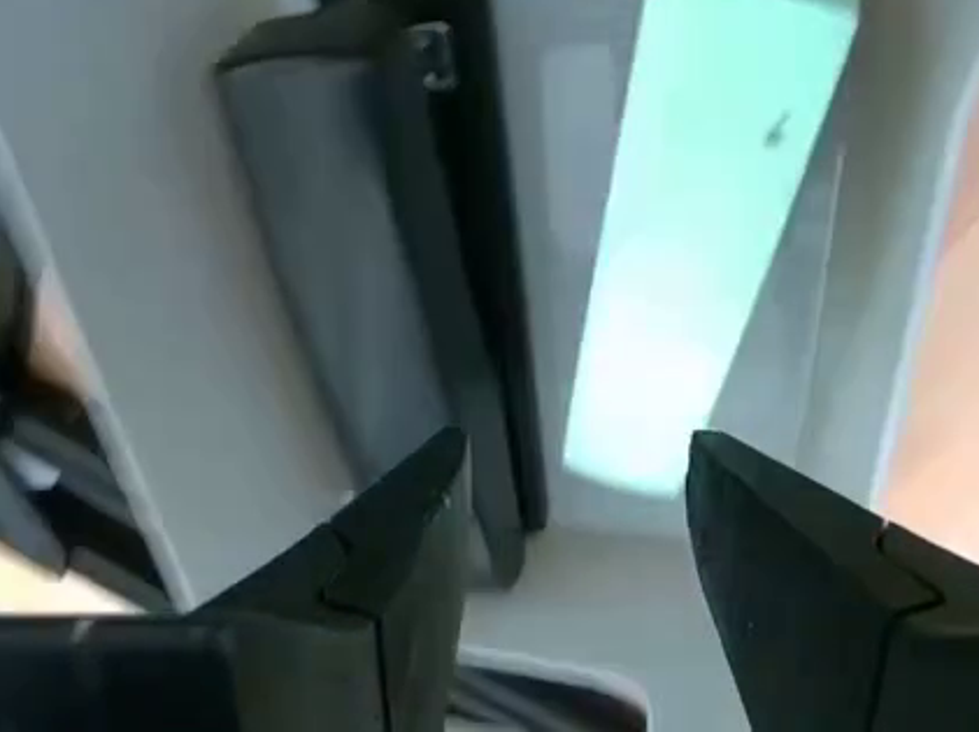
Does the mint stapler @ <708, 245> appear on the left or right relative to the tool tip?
right
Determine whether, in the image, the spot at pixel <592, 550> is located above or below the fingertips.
Below.
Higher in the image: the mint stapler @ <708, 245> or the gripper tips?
The mint stapler @ <708, 245>.
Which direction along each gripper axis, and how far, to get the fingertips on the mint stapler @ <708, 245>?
Right: 2.3cm, up: 2.5cm and forward: 2.4cm.
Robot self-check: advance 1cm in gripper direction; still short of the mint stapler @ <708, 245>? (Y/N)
Y.
